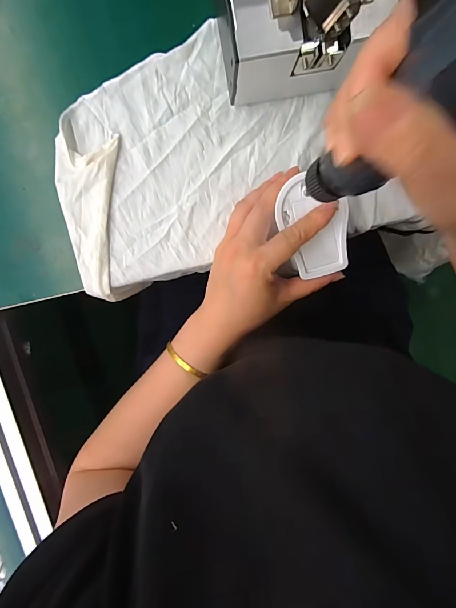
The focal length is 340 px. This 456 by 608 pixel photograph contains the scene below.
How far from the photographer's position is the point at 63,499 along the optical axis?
0.331 meters

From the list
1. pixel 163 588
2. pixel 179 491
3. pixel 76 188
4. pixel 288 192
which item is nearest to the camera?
pixel 163 588

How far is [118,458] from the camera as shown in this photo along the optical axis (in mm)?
331

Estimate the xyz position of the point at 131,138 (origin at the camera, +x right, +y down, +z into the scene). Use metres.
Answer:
(-0.092, -0.158, 0.325)

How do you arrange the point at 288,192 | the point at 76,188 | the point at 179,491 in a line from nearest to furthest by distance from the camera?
the point at 179,491 → the point at 288,192 → the point at 76,188

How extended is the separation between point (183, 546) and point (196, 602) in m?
0.024

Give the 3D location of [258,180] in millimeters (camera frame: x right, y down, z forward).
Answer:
(30, -122, 337)

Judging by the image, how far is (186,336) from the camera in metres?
0.331

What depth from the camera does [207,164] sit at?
13.13 inches

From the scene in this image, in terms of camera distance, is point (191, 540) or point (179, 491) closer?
point (191, 540)

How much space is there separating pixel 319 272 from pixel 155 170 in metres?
0.184

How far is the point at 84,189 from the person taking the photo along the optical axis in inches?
12.93

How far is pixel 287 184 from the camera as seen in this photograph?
0.934ft

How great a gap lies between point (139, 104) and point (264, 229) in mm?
170

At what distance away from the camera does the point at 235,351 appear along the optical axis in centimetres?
32.9

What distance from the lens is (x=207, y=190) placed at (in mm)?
337

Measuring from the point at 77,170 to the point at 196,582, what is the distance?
332 mm

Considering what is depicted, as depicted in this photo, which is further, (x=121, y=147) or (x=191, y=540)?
(x=121, y=147)

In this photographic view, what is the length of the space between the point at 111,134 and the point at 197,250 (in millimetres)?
135

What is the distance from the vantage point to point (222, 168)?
0.335m

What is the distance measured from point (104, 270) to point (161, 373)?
11.8 centimetres

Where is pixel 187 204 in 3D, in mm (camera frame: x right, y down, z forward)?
(-40, -98, 336)

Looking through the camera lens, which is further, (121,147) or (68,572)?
(121,147)
